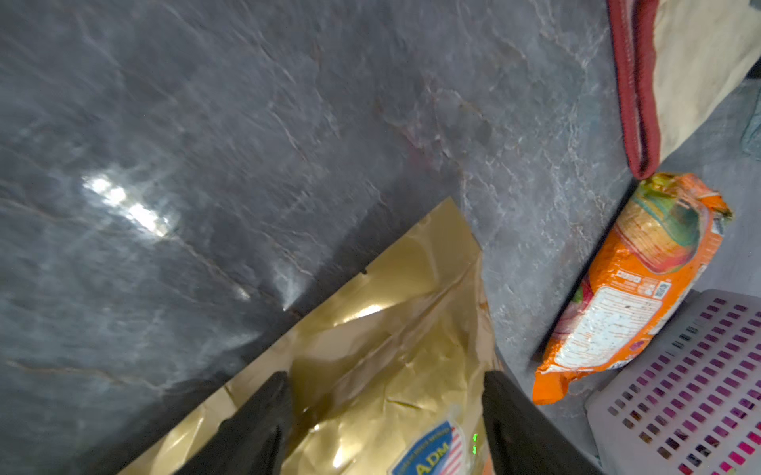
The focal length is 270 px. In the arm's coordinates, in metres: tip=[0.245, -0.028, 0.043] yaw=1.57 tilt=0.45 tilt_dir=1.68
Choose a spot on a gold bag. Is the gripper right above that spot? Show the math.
Gold bag: pixel (387, 409)
Spot straight below the gripper: (384, 384)
Error right in the image ≈ -0.001 m
Error up in the image ≈ -0.005 m
Image right, in the arm's axes = (cos(yaw), sin(yaw)) = (cos(1.57), sin(1.57)) = (0.001, 1.000)
Image up, in the arm's axes = (-sin(yaw), cos(yaw)) = (-1.000, 0.001)
Move = error right × image right + error up × image up = -0.001 × (0.001, 1.000) + (-0.005) × (-1.000, 0.001) = (0.005, -0.001) m
Goal = tip + move = (0.245, -0.028) + (0.005, -0.001) = (0.250, -0.029) m
Length of the move = √(0.005² + (-0.001)²) = 0.005 m
Lined up (within 0.02 m)? 0.005 < 0.02, so yes
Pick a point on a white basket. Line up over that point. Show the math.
White basket: pixel (675, 418)
Spot straight below the gripper: (384, 384)
Error right in the image ≈ 0.271 m
Error up in the image ≈ -0.155 m
Image right, in the arm's axes = (cos(yaw), sin(yaw)) = (cos(1.57), sin(1.57)) = (0.001, 1.000)
Image up, in the arm's axes = (-sin(yaw), cos(yaw)) = (-1.000, 0.001)
Move = error right × image right + error up × image up = 0.271 × (0.001, 1.000) + (-0.155) × (-1.000, 0.001) = (0.155, 0.271) m
Goal = tip + move = (0.245, -0.028) + (0.155, 0.271) = (0.400, 0.243) m
Length of the move = √(0.155² + 0.271²) = 0.312 m
Lined up before moving (within 0.02 m)? 0.312 ≥ 0.02, so no
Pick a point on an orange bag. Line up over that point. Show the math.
Orange bag: pixel (662, 243)
Spot straight below the gripper: (384, 384)
Error right in the image ≈ 0.187 m
Error up in the image ≈ 0.013 m
Image right, in the arm's axes = (cos(yaw), sin(yaw)) = (cos(1.57), sin(1.57)) = (0.001, 1.000)
Image up, in the arm's axes = (-sin(yaw), cos(yaw)) = (-1.000, 0.001)
Move = error right × image right + error up × image up = 0.187 × (0.001, 1.000) + 0.013 × (-1.000, 0.001) = (-0.013, 0.187) m
Goal = tip + move = (0.245, -0.028) + (-0.013, 0.187) = (0.232, 0.159) m
Length of the move = √((-0.013)² + 0.187²) = 0.187 m
Lined up before moving (within 0.02 m)? 0.187 ≥ 0.02, so no
